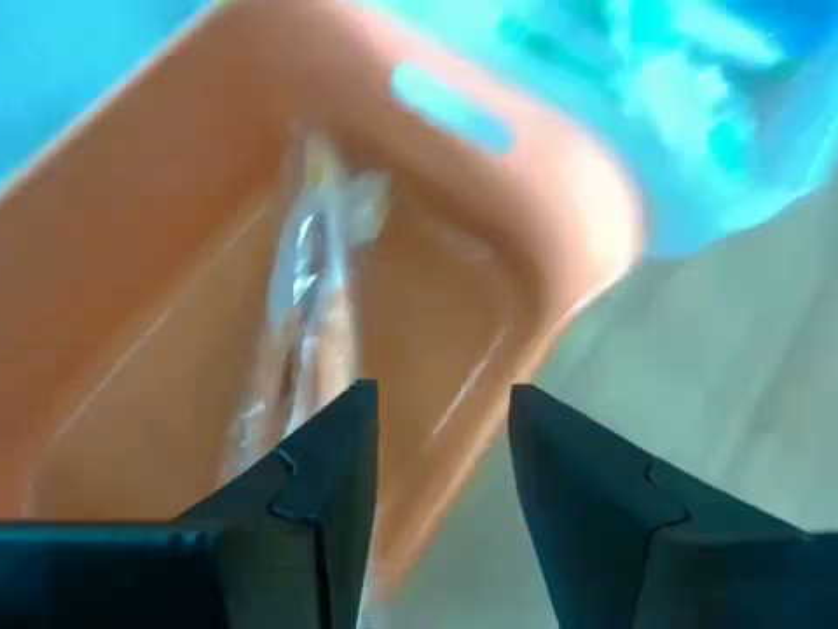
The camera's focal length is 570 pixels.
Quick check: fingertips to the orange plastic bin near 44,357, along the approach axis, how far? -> Approx. 6.4 centimeters.
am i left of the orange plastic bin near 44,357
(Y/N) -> N
